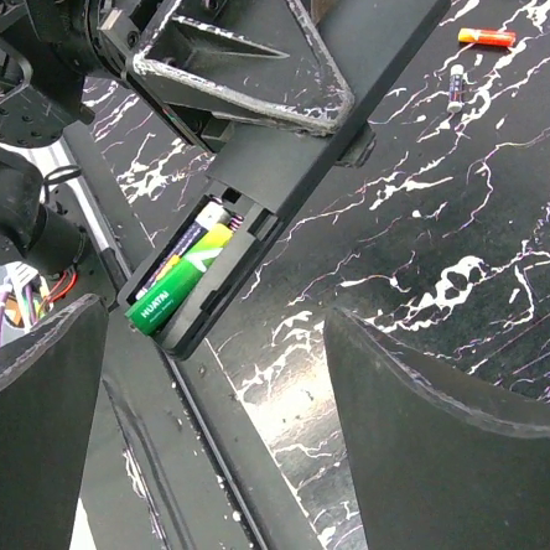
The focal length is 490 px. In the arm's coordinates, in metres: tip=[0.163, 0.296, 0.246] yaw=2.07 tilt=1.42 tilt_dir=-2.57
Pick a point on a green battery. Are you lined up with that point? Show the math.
Green battery: pixel (150, 314)
Where the gripper would land, going straight down: (210, 321)
Gap right in the picture ≈ -0.016 m
Gap up in the picture ≈ 0.003 m
Picture right, in the arm's axes = (cos(yaw), sin(yaw)) = (cos(2.07), sin(2.07)) = (-0.479, 0.878)
Picture up, in the arm's axes = (-sin(yaw), cos(yaw)) = (-0.878, -0.479)
Move = gap right * picture right + gap up * picture up = -0.016 * (-0.479, 0.878) + 0.003 * (-0.878, -0.479) = (0.005, -0.015) m
Goal = tip + move = (0.163, 0.296) + (0.005, -0.015) = (0.168, 0.281) m
Distance to move = sqrt(0.005^2 + (-0.015)^2) = 0.016 m
Lined up (within 0.02 m)? 0.016 < 0.02, so yes
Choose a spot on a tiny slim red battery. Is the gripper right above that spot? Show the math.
Tiny slim red battery: pixel (477, 36)
Where the gripper would land, going straight down: (210, 321)
Gap right in the picture ≈ 0.144 m
Gap up in the picture ≈ 0.303 m
Picture right, in the arm's axes = (cos(yaw), sin(yaw)) = (cos(2.07), sin(2.07)) = (-0.479, 0.878)
Picture up, in the arm's axes = (-sin(yaw), cos(yaw)) = (-0.878, -0.479)
Move = gap right * picture right + gap up * picture up = 0.144 * (-0.479, 0.878) + 0.303 * (-0.878, -0.479) = (-0.335, -0.019) m
Goal = tip + move = (0.163, 0.296) + (-0.335, -0.019) = (-0.172, 0.277) m
Distance to move = sqrt((-0.335)^2 + (-0.019)^2) = 0.336 m
Lined up (within 0.02 m)? 0.336 >= 0.02, so no
